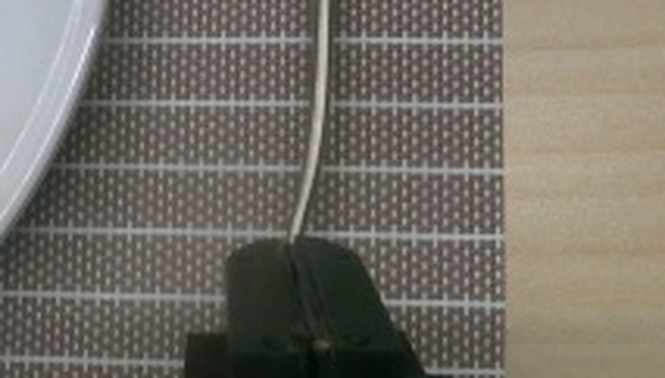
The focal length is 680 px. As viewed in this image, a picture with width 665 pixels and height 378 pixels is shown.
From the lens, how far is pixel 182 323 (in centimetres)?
12.7

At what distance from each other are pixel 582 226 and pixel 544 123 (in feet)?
0.069

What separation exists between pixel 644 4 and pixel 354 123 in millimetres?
61

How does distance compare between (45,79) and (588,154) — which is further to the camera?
(588,154)

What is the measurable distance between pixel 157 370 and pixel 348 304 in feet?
0.185

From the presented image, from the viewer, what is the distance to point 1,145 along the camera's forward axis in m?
0.118

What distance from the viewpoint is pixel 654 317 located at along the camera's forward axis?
0.450 ft

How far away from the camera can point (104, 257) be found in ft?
0.419

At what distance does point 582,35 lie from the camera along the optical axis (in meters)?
0.143

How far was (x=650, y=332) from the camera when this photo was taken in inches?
5.38

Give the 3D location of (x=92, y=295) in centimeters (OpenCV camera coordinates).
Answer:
(-4.7, 2.1, 12.6)

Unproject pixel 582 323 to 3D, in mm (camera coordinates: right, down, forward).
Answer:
(47, 26, 136)

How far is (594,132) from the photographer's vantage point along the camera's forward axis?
141mm

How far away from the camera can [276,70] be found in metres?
0.136

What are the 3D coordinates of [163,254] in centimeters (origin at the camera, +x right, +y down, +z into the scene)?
(-3.3, 1.3, 12.9)

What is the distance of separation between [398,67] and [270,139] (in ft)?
0.094

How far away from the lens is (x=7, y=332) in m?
0.124

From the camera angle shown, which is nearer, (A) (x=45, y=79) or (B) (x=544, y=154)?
(A) (x=45, y=79)

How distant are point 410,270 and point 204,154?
0.046 m

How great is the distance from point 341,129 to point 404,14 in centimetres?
2.6
